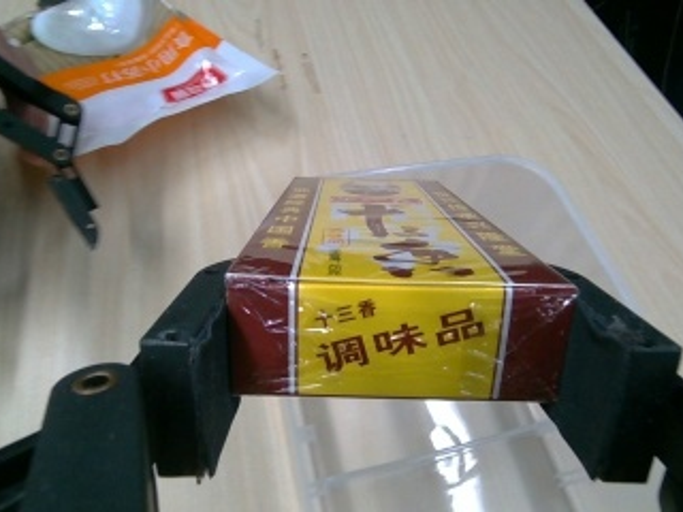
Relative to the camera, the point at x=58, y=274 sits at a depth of twenty-seven centimetres.
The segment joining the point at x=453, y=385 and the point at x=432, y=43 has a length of forty-one centimetres.
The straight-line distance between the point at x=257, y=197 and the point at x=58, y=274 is thirteen centimetres.
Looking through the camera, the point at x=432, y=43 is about forty-three centimetres away.
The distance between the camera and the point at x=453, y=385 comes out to eight centimetres.
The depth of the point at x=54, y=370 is twenty-four centimetres.
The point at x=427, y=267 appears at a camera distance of eight centimetres.
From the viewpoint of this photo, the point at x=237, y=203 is thirty-one centimetres away.
